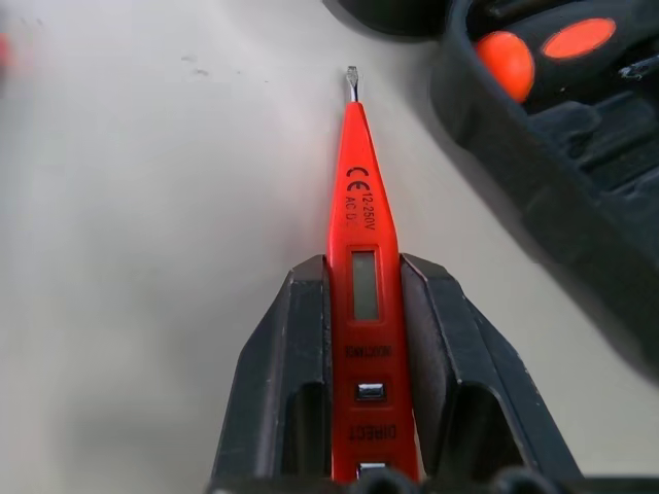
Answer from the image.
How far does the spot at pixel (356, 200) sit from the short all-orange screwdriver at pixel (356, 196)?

0.1 cm

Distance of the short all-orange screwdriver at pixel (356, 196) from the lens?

9.9 cm

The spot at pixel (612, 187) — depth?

10.2 cm

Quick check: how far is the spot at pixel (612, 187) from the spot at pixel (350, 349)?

7.9 cm

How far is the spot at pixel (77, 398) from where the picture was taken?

9.1 cm

